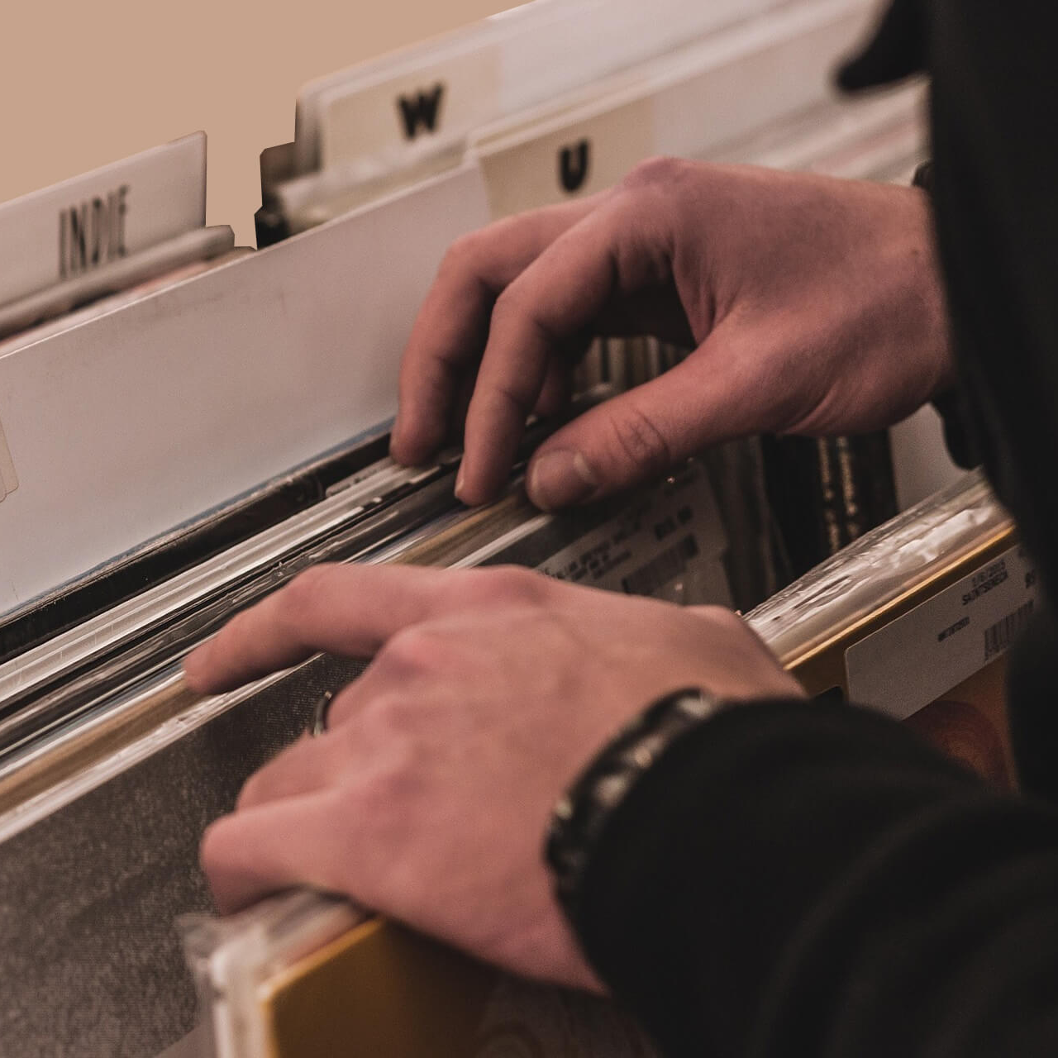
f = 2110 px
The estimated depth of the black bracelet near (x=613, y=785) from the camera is 0.513m.
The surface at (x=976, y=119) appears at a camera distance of 0.471m.
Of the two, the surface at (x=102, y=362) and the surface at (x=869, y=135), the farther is the surface at (x=869, y=135).
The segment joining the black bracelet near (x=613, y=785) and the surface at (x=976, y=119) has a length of 0.177m.
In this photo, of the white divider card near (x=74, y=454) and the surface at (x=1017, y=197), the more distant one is the white divider card near (x=74, y=454).
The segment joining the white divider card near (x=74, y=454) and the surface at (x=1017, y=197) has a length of 0.320m.
